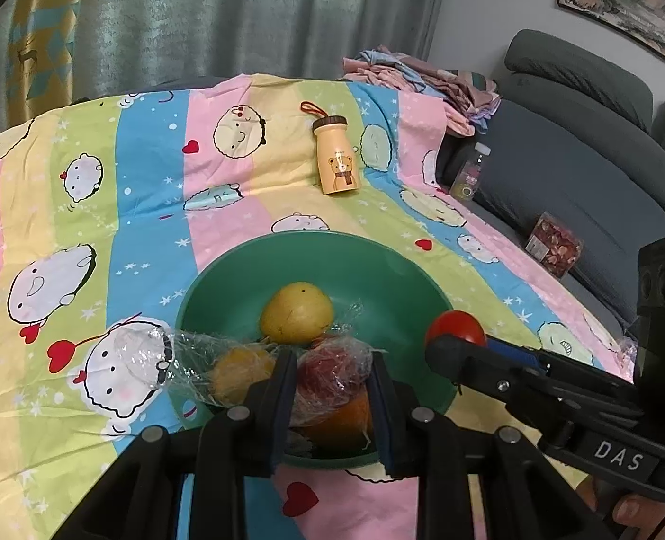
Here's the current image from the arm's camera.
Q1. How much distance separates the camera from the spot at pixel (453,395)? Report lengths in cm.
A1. 15.8cm

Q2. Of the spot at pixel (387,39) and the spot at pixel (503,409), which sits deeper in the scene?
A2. the spot at pixel (387,39)

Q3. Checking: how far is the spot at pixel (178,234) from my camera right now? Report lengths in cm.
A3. 36.4cm

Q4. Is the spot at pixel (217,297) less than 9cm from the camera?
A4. nope

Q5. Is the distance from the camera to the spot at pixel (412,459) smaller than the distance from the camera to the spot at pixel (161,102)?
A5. yep

